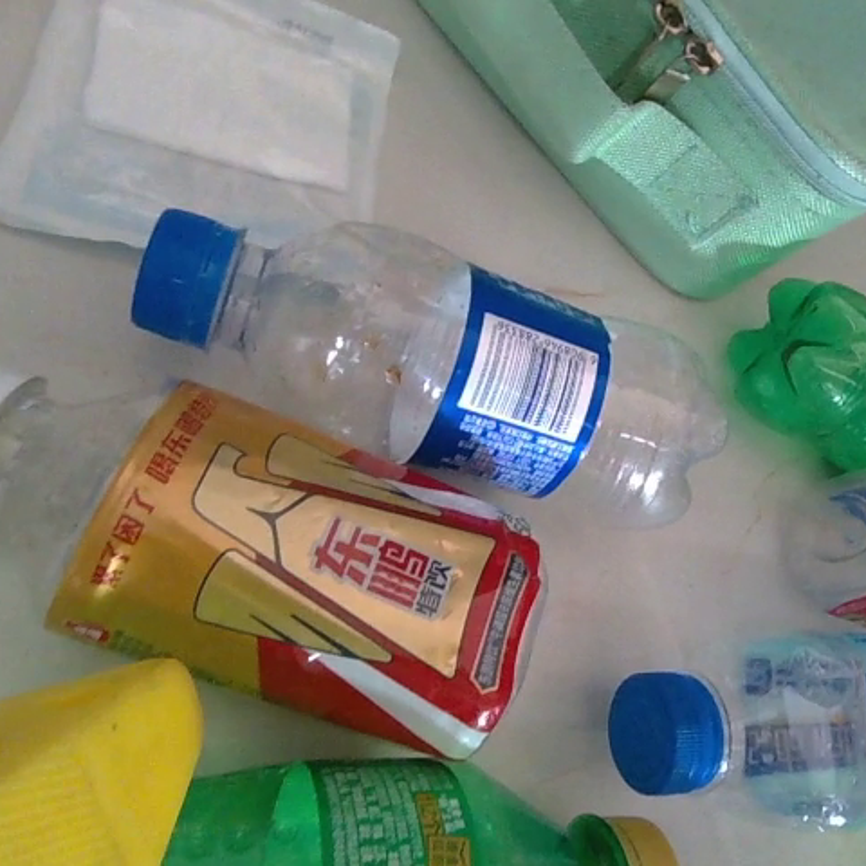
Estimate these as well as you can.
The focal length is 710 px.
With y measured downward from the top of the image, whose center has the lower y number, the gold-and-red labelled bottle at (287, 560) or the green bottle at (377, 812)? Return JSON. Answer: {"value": "the gold-and-red labelled bottle"}
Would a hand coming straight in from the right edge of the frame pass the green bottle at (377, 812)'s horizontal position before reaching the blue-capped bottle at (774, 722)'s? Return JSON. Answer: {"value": "no"}
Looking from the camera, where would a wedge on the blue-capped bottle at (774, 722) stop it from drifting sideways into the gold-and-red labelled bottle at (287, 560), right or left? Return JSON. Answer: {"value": "left"}
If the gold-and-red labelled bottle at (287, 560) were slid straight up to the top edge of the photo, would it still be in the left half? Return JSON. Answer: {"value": "yes"}
